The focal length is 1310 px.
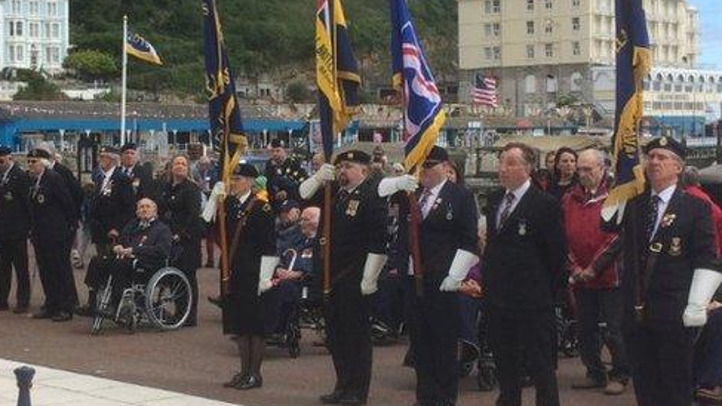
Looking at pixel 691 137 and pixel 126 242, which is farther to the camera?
pixel 691 137

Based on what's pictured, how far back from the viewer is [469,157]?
41.0m

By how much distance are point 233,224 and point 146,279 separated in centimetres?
336

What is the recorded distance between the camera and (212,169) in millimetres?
26599

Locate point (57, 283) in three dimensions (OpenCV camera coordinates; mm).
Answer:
(-3619, 961, 15543)

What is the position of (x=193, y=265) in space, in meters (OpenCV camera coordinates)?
(-1.91, 0.72, 14.93)

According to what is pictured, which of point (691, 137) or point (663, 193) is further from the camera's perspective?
point (691, 137)

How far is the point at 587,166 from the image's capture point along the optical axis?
439 inches

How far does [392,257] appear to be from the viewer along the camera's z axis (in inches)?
472

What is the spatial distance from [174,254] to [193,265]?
35cm

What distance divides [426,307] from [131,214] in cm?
691

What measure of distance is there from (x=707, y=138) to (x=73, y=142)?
35.6 metres

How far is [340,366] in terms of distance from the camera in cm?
1037

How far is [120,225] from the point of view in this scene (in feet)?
52.1

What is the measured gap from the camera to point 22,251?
636 inches

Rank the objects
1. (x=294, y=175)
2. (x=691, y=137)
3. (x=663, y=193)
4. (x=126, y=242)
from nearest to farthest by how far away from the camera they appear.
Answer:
(x=663, y=193), (x=126, y=242), (x=294, y=175), (x=691, y=137)

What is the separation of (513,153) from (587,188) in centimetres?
253

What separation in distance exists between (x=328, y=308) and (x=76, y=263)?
12.7m

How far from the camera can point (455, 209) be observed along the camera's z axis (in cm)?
984

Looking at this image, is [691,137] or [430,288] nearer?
[430,288]

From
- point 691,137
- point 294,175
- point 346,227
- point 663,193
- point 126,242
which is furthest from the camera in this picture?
point 691,137

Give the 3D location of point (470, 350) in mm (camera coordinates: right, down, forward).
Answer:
(953, 1280, 11513)

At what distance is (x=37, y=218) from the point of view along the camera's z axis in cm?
1569
